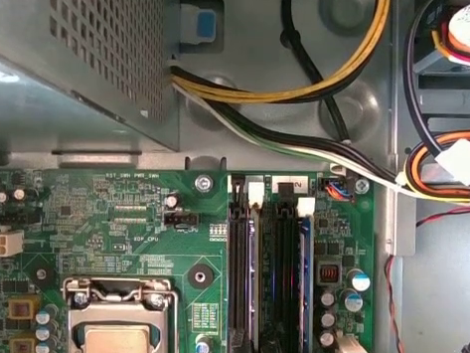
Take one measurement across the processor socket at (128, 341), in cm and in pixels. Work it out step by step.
Real size ≈ 5.0 cm
Edge pixels: (67, 345), (177, 339)
Size in the image = sqrt((177 - 67)^2 + (345 - 339)^2) = 110 px
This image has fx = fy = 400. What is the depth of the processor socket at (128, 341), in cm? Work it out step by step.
Distance = focal length * real size / size in the image = 400 * 5.0 / 110 = 18.2 cm
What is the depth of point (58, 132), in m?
0.122
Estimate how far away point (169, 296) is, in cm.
18.1
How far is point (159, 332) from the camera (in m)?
0.180
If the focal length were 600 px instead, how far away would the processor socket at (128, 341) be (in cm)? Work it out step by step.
Distance = focal length * real size / size in the image = 600 * 5.0 / 110 = 27.3 cm
